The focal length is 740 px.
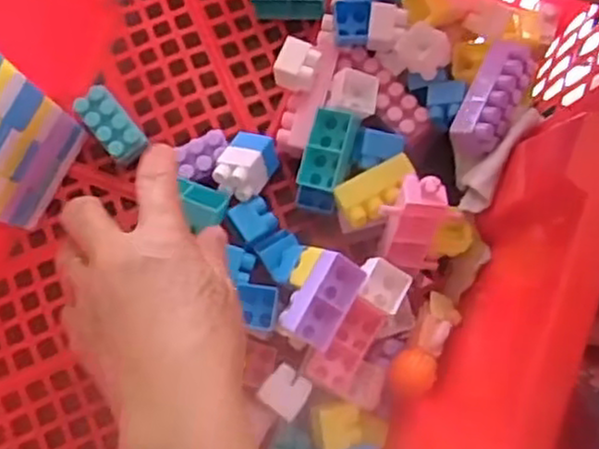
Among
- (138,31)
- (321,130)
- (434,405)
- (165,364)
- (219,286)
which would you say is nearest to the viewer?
(165,364)

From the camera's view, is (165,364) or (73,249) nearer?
(165,364)

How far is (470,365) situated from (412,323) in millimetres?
49

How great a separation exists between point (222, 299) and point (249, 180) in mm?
114

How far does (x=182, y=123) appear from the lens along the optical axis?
47.2cm

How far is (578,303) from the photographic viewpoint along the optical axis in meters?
0.291

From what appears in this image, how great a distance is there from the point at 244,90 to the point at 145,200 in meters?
0.156

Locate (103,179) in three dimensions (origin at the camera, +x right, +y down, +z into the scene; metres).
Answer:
(-0.123, -0.028, 0.474)

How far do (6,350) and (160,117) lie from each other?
0.168 m

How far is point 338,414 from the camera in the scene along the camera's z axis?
0.400 meters

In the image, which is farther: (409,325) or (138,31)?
(138,31)

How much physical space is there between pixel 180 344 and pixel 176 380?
0.015m

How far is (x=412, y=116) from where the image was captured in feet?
1.453

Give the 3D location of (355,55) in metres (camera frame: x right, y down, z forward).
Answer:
(0.035, -0.106, 0.459)

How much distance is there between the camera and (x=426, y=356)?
39.7cm

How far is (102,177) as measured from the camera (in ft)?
1.555

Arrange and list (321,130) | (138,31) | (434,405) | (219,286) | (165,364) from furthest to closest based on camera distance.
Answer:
(138,31)
(321,130)
(434,405)
(219,286)
(165,364)

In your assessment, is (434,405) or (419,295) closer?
(434,405)

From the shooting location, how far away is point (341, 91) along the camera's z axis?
0.440 meters

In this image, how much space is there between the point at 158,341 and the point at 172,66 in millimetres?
231

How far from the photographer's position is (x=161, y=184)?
0.361m

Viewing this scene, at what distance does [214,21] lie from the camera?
486 mm

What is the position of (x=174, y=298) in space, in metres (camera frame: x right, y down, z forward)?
(-0.053, 0.031, 0.318)
